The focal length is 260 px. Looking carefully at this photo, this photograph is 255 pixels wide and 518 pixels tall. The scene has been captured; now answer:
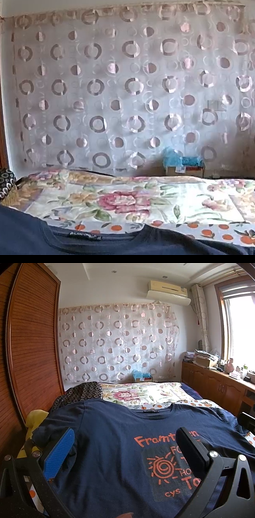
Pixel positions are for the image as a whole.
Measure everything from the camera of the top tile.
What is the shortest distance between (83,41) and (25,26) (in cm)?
58.3

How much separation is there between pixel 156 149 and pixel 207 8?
51.03 inches

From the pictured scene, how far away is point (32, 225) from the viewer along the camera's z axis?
43.9 cm

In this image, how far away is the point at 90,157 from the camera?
2235mm

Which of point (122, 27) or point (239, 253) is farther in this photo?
point (122, 27)

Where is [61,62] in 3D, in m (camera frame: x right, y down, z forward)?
(-0.546, -0.573, 2.185)

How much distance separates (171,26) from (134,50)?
1.253 feet

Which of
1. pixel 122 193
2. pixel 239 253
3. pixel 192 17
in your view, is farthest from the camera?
pixel 192 17

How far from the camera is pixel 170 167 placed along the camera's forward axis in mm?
1980

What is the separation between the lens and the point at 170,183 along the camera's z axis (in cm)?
138.9

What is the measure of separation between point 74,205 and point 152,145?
3.882 ft

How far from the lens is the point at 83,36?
2142 millimetres

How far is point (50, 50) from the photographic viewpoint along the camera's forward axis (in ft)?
7.158

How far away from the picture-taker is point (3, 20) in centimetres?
219.7

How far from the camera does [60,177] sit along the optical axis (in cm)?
143.1

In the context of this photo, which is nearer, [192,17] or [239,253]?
[239,253]

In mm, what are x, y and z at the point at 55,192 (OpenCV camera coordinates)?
(-357, 312, 1236)
